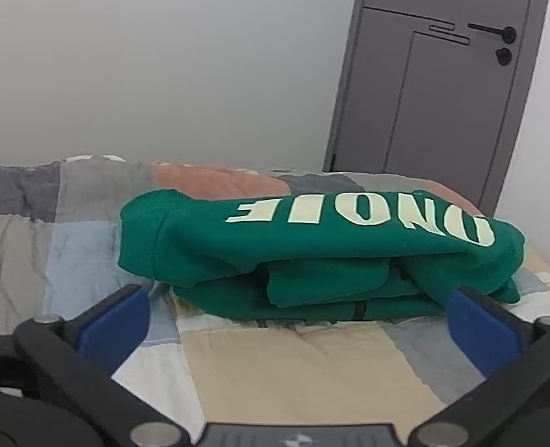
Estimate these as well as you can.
the point at (348,81) distance from lens ... 1984 millimetres
the point at (482,58) z distance from camera ... 1336 millimetres
the point at (478,30) distance from viewpoint ... 1334 millimetres
farther from camera (the point at (99,243) vs the point at (488,235)) ... the point at (99,243)
depth of the point at (494,334) ... 110 millimetres
the point at (144,366) range from camera ... 459 millimetres
true distance the point at (144,366) to the point at (99,243) ... 274 millimetres
